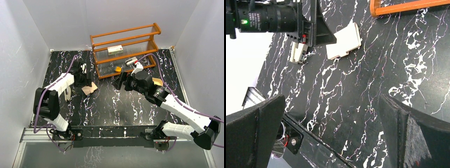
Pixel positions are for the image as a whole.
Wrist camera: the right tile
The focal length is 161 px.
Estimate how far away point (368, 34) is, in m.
0.425
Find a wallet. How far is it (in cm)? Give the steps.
Position in the image: (344, 42)
Edge pixels: (327, 51), (359, 32)
Size in pixels = √((359 - 327)² + (51 - 32)²) = 37 px
Actual size ≈ 10.8 cm
Depth = focal length × actual size / size in pixels = 161 × 10.8 / 37 = 47.0 cm
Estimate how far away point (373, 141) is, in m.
0.371
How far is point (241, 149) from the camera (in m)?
0.079
